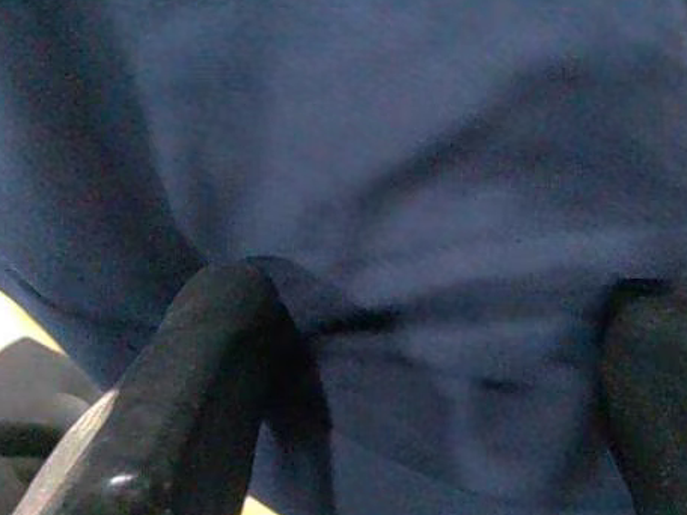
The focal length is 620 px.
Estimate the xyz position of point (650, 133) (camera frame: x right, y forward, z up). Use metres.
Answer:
(0.045, 0.085, 0.018)

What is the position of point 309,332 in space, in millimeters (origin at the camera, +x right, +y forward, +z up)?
(-5, 100, -12)

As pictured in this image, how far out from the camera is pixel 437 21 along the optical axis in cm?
8.6

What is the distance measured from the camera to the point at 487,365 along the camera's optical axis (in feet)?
0.296

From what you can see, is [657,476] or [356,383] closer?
[657,476]

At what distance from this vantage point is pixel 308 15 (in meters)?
0.091

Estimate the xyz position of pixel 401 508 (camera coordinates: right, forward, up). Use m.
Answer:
(0.009, 0.098, -0.041)

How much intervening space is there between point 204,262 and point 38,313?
2.9 centimetres

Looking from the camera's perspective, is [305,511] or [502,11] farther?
[305,511]

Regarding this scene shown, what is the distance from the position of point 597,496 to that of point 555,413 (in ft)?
0.045

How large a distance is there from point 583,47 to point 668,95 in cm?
1.5

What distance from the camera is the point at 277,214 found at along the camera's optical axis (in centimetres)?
9.9

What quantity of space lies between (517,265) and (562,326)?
0.011m

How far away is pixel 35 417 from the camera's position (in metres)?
0.732

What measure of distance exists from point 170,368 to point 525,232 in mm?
51

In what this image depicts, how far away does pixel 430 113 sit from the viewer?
3.38 inches

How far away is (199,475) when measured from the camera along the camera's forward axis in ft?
0.207

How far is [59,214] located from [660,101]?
0.091 meters

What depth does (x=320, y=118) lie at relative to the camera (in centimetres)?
9.3

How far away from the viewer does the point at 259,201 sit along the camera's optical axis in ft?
0.326
